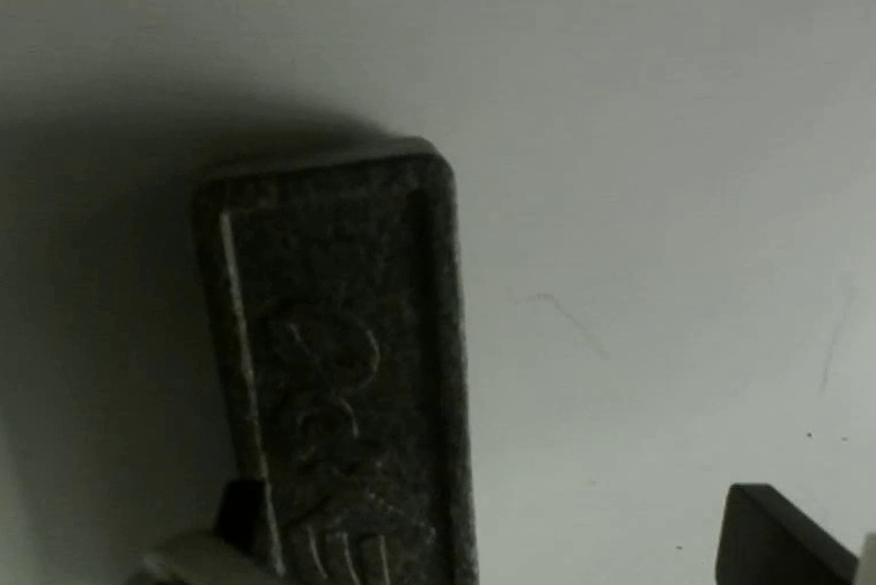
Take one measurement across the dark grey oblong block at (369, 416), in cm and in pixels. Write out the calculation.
Physical span ≈ 4.6 cm
Endpoints: (232, 425), (466, 411)
Span in the image = sqrt((466 - 232)^2 + (425 - 411)^2) = 234 px
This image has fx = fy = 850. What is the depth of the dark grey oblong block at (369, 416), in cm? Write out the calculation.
Depth = focal length * physical span / span in the image = 850 * 4.6 / 234 = 16.7 cm
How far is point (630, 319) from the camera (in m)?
0.199
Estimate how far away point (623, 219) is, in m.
0.190
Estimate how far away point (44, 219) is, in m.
0.179
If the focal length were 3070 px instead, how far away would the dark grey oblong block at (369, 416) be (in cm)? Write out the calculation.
Depth = focal length * physical span / span in the image = 3070 * 4.6 / 234 = 60.4 cm
